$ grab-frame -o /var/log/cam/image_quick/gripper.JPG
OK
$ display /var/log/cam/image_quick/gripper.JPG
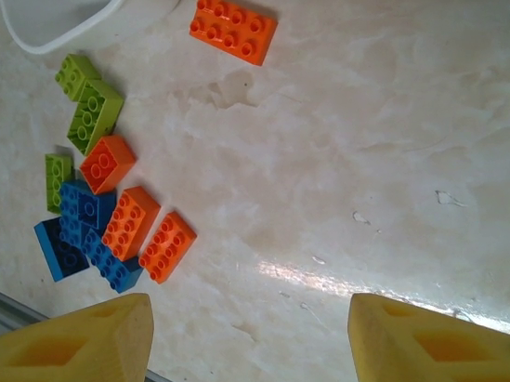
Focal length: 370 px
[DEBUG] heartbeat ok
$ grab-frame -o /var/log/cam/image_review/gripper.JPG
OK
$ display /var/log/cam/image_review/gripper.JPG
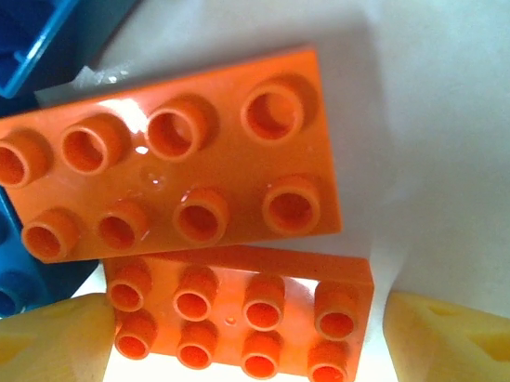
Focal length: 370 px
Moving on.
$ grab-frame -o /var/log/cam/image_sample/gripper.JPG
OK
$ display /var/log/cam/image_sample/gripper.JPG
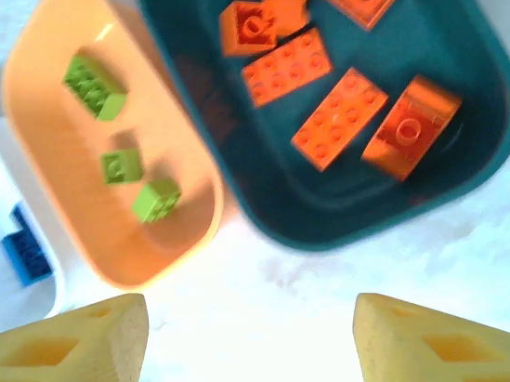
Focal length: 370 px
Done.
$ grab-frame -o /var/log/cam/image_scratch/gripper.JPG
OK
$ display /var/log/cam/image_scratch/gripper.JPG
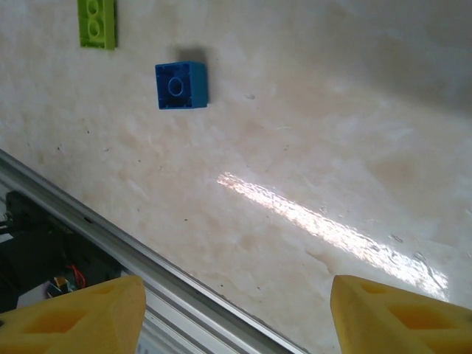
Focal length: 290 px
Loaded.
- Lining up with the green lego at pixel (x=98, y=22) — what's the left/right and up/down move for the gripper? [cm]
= left by 11.3 / up by 8.7
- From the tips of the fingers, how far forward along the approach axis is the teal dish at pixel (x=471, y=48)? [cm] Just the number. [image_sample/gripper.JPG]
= 13.2
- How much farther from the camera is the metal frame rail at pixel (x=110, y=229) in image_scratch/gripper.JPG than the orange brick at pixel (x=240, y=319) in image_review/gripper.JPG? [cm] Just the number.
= 23.1
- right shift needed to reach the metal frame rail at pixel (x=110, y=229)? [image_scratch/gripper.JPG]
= no
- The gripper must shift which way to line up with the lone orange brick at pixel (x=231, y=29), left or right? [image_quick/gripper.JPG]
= left
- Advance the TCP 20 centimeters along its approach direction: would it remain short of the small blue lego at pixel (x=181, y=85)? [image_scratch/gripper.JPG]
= no
